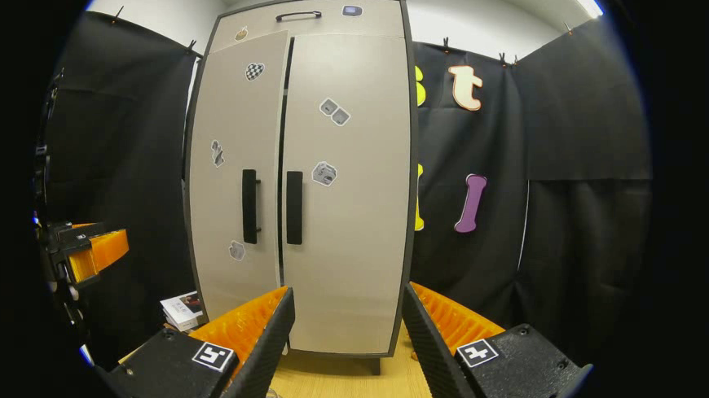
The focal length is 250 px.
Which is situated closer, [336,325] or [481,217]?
[336,325]

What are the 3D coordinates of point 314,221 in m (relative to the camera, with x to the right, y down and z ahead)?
(-0.071, 0.047, 0.443)

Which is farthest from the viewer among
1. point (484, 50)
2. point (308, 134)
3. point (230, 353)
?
point (484, 50)

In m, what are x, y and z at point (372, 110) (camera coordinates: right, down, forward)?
(0.036, -0.190, 0.438)

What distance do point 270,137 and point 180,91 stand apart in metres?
1.02

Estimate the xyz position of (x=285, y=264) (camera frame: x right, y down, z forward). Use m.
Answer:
(-0.134, 0.146, 0.456)

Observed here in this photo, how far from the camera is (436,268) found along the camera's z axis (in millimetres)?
1066

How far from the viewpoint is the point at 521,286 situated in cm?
97.6

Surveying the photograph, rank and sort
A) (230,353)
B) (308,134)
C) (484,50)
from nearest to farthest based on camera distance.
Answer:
(230,353) → (308,134) → (484,50)

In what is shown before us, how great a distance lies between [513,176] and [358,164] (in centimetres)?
97.8

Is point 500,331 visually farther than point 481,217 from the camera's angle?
No

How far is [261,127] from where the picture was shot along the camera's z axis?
45.0 cm

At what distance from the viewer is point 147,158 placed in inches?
31.07

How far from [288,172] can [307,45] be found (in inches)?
12.58

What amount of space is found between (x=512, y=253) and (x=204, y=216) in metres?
1.32

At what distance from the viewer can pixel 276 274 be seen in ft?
1.53

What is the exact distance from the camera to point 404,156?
452 mm

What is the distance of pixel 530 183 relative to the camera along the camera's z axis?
101.1 centimetres

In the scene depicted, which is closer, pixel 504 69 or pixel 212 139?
pixel 212 139

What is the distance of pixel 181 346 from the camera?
0.06 meters

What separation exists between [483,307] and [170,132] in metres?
1.94

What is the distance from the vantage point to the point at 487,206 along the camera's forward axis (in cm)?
104.3

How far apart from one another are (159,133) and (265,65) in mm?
831
